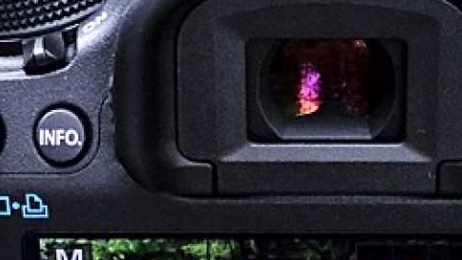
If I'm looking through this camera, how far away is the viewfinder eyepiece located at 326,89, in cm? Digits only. 33.5
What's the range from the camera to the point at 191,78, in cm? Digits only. 32.6
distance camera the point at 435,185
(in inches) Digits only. 13.1
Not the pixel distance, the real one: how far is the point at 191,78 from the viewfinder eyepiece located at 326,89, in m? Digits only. 0.020
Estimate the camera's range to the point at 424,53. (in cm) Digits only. 32.6
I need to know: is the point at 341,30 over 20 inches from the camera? no
